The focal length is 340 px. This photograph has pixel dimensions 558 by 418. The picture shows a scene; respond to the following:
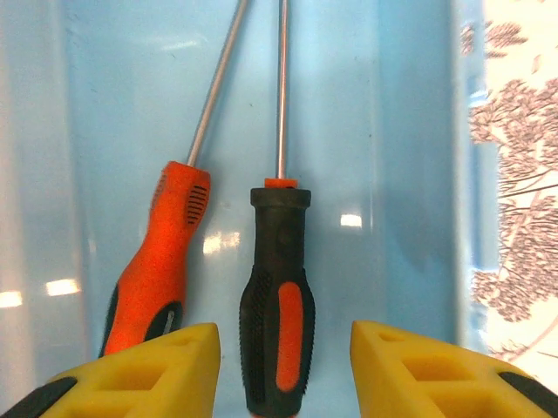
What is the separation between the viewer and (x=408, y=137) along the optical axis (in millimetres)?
150

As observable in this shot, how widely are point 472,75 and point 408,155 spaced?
44 mm

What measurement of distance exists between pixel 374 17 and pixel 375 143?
0.179 feet

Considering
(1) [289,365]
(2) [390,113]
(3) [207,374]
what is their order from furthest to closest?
(2) [390,113]
(1) [289,365]
(3) [207,374]

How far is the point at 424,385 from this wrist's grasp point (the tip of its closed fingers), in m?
0.042

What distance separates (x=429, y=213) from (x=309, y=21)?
101mm

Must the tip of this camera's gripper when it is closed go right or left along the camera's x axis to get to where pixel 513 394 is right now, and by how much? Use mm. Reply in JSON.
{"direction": "right", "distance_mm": 37}

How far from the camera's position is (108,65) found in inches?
6.11

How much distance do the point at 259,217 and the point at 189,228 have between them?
31 mm

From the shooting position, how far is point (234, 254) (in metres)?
0.158

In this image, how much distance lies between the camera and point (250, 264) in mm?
158

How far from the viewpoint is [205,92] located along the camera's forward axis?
0.154 m

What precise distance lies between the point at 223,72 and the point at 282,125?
1.40 inches

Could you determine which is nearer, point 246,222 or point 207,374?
point 207,374

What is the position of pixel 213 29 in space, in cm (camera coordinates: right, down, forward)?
(-3.1, -8.1, 15.2)

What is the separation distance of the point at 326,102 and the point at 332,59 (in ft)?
0.062

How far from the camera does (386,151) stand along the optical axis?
0.496ft

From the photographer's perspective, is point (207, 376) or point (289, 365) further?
point (289, 365)

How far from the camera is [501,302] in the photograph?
6.01 inches

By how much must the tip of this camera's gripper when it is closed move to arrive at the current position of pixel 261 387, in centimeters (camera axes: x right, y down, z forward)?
(-0.9, 3.3, 3.7)

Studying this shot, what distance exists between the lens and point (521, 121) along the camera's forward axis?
0.483 ft

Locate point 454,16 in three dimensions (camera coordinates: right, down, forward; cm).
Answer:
(7.5, -8.3, 14.6)

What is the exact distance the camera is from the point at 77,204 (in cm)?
16.0

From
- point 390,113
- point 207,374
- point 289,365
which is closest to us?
point 207,374

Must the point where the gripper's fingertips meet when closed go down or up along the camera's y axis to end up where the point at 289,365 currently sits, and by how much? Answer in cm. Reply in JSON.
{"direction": "down", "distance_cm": 2.4}

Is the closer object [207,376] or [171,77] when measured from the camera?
[207,376]

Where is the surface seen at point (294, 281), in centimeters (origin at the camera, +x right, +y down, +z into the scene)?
(0.5, 2.8, 13.1)
